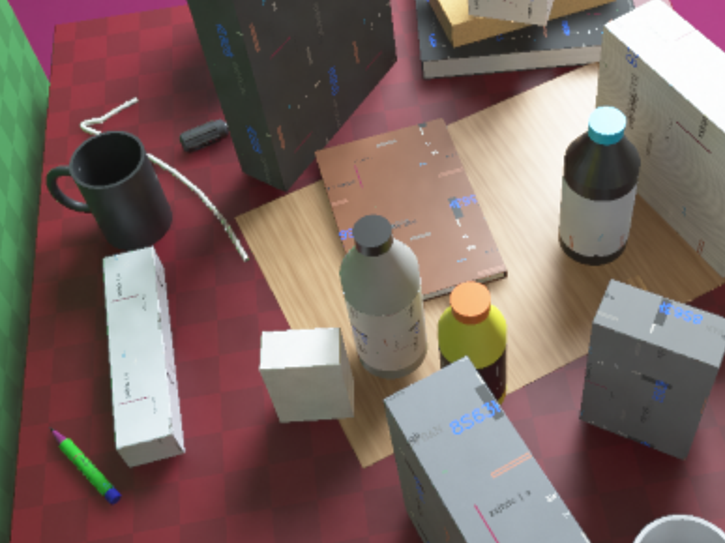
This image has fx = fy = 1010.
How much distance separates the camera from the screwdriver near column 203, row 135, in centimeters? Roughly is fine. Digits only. 105
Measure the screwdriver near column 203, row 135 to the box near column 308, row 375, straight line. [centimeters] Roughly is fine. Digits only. 35
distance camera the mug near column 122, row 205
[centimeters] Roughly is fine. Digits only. 94
